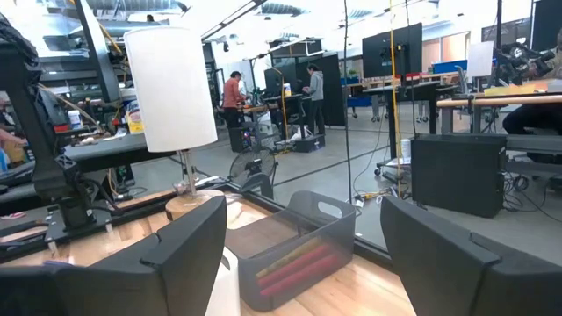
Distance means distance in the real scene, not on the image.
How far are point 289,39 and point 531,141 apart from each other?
13.343 ft

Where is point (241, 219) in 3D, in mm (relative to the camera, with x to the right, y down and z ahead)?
(-86, 131, 622)

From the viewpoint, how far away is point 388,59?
8.304 feet

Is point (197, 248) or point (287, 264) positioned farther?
point (287, 264)

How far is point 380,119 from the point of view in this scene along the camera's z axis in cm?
498.3

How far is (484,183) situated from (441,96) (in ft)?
4.020

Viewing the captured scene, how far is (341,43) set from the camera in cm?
514.3

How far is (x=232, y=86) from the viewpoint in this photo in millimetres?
4416

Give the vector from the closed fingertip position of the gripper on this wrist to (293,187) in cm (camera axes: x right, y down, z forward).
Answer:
(13.1, 28.3, 301.6)

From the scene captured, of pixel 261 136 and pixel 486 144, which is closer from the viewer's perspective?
pixel 486 144

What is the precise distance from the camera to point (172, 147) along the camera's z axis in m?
0.610

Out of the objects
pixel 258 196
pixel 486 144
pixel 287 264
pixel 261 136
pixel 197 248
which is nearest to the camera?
pixel 197 248

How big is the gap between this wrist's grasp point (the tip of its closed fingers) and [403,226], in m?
0.034

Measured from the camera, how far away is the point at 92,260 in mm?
533

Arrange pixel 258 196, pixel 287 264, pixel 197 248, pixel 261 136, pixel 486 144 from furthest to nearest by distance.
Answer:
pixel 261 136 → pixel 486 144 → pixel 258 196 → pixel 287 264 → pixel 197 248

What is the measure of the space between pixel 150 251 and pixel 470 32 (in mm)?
5704

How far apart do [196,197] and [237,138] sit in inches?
157.71

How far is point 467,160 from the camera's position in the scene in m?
2.042

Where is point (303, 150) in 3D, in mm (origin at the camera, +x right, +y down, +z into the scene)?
(359, -146, 4539)

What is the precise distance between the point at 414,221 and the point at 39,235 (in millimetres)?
821

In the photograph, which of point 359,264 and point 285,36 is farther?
point 285,36

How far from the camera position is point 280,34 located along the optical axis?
16.902 feet

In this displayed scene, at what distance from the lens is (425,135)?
7.596 feet

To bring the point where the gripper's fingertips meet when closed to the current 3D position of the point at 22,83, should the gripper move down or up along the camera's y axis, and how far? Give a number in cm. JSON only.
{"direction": "up", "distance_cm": 16.3}

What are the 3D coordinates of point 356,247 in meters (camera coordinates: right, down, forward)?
(0.119, 0.140, 0.451)

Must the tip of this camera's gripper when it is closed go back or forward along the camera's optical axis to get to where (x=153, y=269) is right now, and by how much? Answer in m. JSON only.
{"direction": "back", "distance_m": 0.053}

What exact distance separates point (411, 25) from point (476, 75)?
65.9 centimetres
